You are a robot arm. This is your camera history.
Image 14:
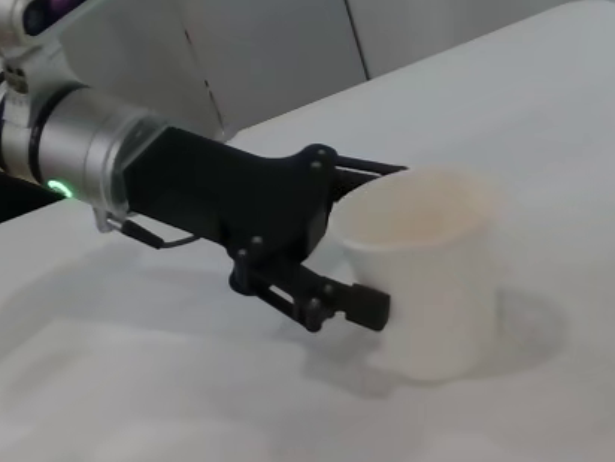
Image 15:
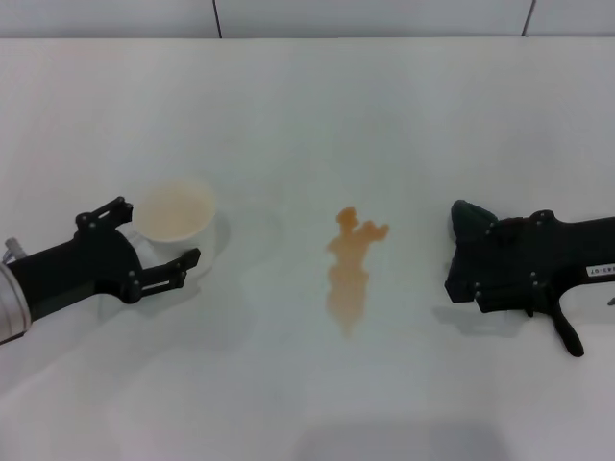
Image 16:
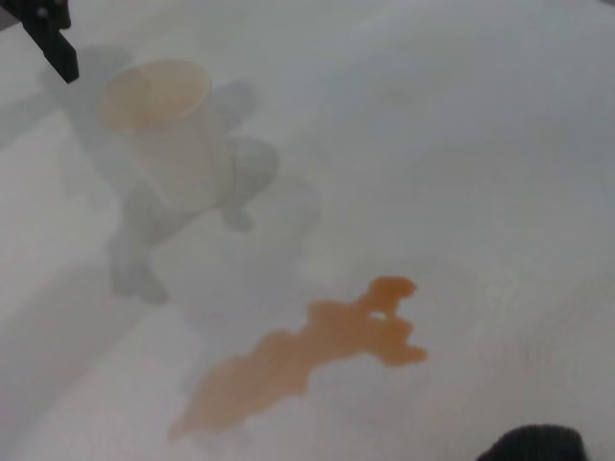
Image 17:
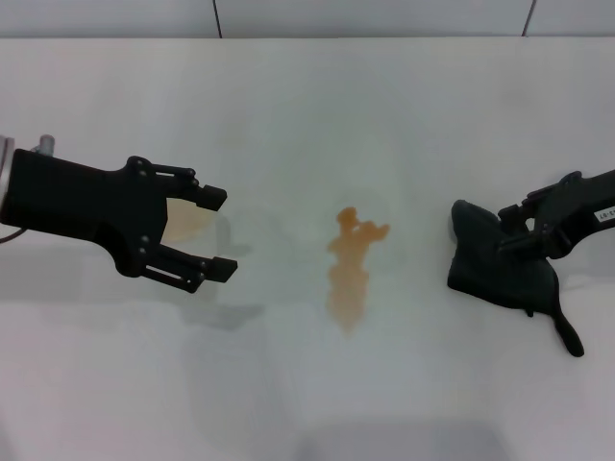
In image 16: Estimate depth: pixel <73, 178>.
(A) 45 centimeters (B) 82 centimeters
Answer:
(A)
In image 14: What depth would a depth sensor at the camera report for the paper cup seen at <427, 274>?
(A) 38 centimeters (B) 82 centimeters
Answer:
(A)
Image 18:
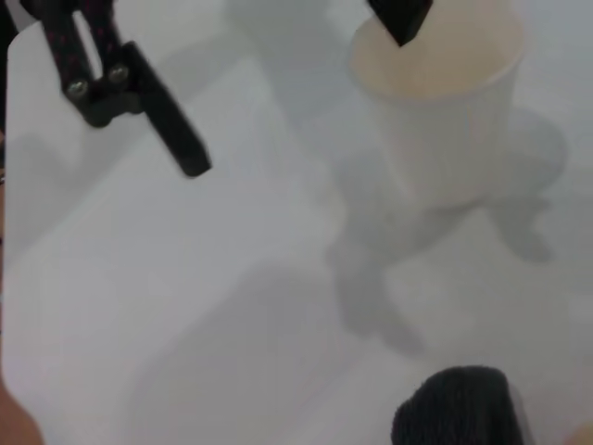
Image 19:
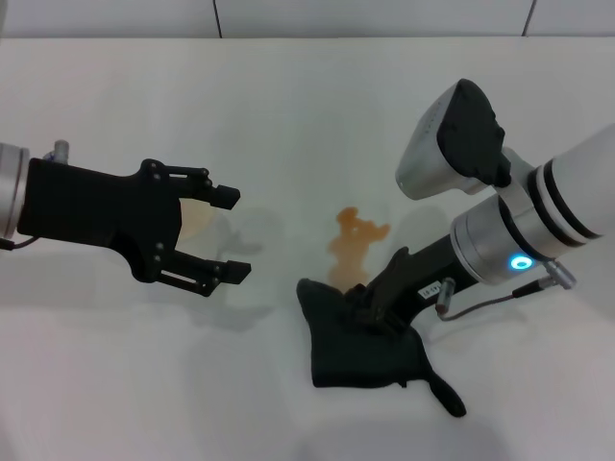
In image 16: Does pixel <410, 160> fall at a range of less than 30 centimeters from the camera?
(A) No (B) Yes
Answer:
(A)
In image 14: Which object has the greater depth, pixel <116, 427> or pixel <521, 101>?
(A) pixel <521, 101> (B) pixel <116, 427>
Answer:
(A)
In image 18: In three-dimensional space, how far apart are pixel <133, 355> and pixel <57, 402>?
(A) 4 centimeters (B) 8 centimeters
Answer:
(A)
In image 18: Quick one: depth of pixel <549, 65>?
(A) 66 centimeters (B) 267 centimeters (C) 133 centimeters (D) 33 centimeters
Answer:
(D)
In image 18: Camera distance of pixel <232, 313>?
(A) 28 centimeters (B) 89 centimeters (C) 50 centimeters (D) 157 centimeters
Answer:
(A)
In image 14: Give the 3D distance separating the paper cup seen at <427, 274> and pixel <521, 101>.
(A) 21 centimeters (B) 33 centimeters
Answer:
(B)
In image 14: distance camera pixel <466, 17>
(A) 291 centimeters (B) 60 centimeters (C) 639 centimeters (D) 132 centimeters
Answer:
(D)
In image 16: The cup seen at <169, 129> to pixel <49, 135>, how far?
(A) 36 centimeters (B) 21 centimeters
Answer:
(B)
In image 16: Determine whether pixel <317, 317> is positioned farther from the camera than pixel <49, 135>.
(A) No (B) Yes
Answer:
(A)
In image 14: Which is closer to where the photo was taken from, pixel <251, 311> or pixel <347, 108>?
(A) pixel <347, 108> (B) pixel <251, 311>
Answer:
(B)
